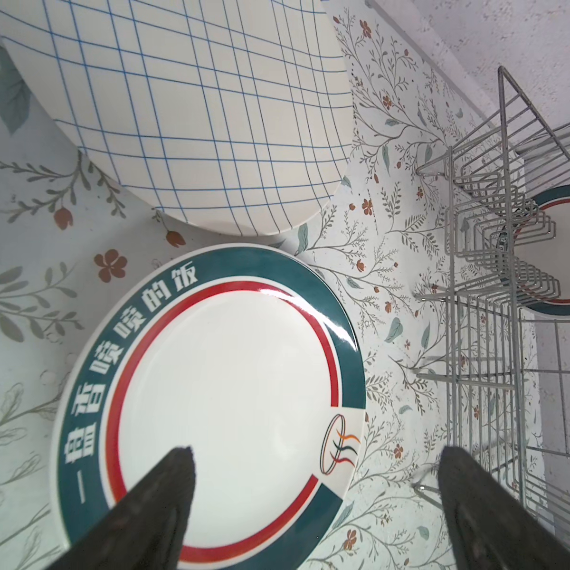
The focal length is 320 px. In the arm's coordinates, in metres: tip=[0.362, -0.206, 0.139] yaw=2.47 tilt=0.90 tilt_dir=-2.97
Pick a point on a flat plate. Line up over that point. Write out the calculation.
Flat plate: at (213, 394)
Spot straight below the gripper: (186, 399)
Gap right in the picture ≈ 0.017 m
Gap up in the picture ≈ -0.001 m
Picture right, in the arm's axes = (cos(yaw), sin(yaw)) = (cos(2.47), sin(2.47)) = (-0.783, 0.622)
Picture up, in the arm's axes = (-sin(yaw), cos(yaw)) = (-0.622, -0.783)
Move = gap right × picture right + gap up × picture up = 0.017 × (-0.783, 0.622) + (-0.001) × (-0.622, -0.783) = (-0.013, 0.011) m
Target = tip + move = (0.362, -0.206) + (-0.013, 0.011) = (0.349, -0.195) m
Length of the move = √((-0.013)² + 0.011²) = 0.017 m
Already lined up (within 0.02 m)? 0.017 < 0.02, so yes
